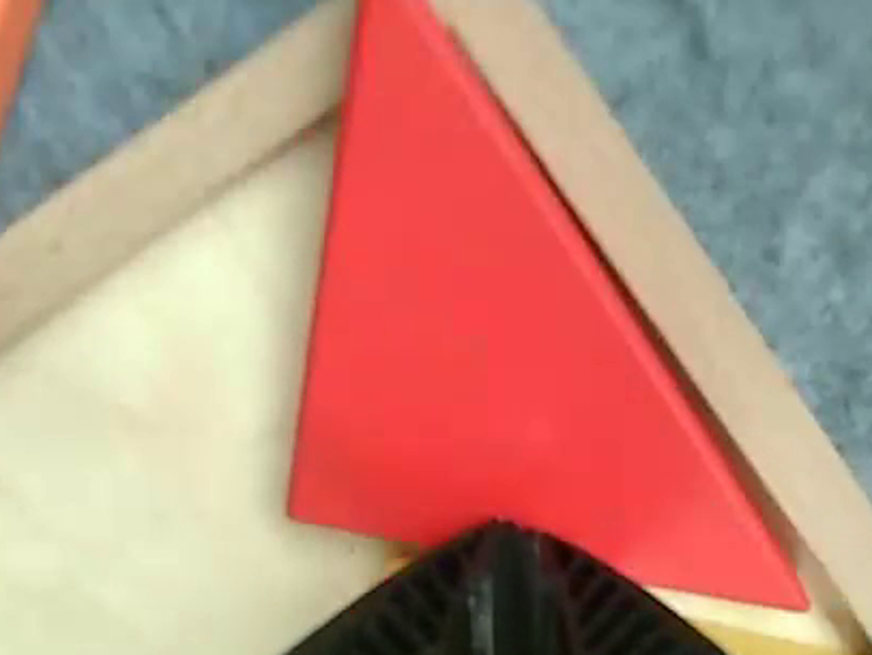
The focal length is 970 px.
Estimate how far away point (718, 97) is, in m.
0.116
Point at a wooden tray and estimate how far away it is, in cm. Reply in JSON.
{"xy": [91, 563], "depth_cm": 12.3}
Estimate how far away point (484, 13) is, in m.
0.106
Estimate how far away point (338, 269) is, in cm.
11.2
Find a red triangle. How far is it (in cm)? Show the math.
Pixel: (486, 381)
Opposite edges: (295, 462), (601, 268)
Size in the image = sqrt((601 - 295)^2 + (462 - 268)^2) = 362 px
True size: about 4.4 cm
Depth = focal length * true size / size in the image = 970 * 4.4 / 362 = 11.8 cm
